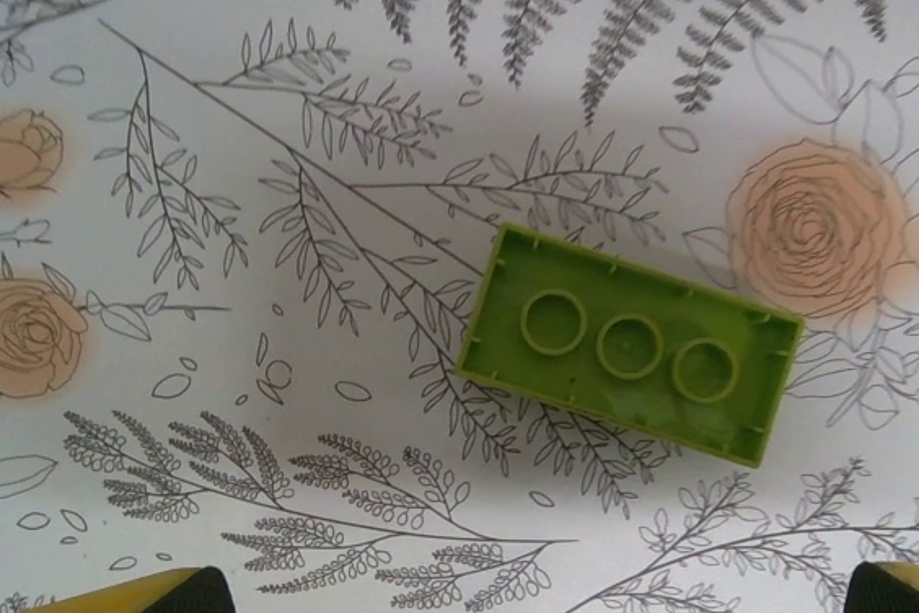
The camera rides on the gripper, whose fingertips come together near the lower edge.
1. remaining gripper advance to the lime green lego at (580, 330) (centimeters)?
4.7 cm
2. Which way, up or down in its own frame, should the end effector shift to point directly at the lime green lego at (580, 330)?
up
